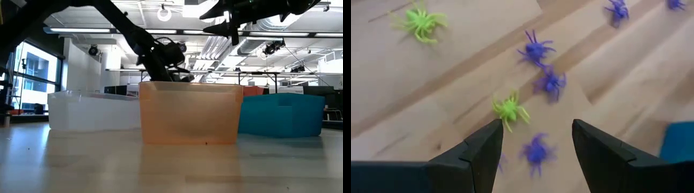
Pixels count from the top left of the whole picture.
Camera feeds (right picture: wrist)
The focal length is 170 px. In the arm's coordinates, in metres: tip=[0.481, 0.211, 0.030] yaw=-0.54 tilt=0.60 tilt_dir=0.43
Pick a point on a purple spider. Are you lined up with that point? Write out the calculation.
Purple spider: pixel (536, 152)
Spot straight below the gripper: (520, 126)
Gap right in the picture: about 0.014 m
Gap up in the picture: about -0.022 m
Picture right, in the arm's axes = (cos(yaw), sin(yaw)) = (cos(-0.54), sin(-0.54)) = (0.858, -0.514)
Picture up, in the arm's axes = (-sin(yaw), cos(yaw)) = (0.514, 0.858)
Move = gap right * picture right + gap up * picture up = 0.014 * (0.858, -0.514) + (-0.022) * (0.514, 0.858) = (0.001, -0.026) m
Target = tip + move = (0.481, 0.211) + (0.001, -0.026) = (0.482, 0.185) m
Length of the move = sqrt(0.001^2 + (-0.026)^2) = 0.026 m
Lined up (within 0.02 m)? 0.026 >= 0.02, so no
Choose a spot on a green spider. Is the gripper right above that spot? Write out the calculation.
Green spider: pixel (509, 109)
Spot straight below the gripper: (520, 126)
Gap right in the picture: about -0.010 m
Gap up in the picture: about 0.014 m
Picture right, in the arm's axes = (cos(yaw), sin(yaw)) = (cos(-0.54), sin(-0.54)) = (0.858, -0.514)
Picture up, in the arm's axes = (-sin(yaw), cos(yaw)) = (0.514, 0.858)
Move = gap right * picture right + gap up * picture up = -0.010 * (0.858, -0.514) + 0.014 * (0.514, 0.858) = (-0.001, 0.017) m
Target = tip + move = (0.481, 0.211) + (-0.001, 0.017) = (0.480, 0.228) m
Length of the move = sqrt((-0.001)^2 + 0.017^2) = 0.017 m
Lined up (within 0.02 m)? 0.017 < 0.02, so yes
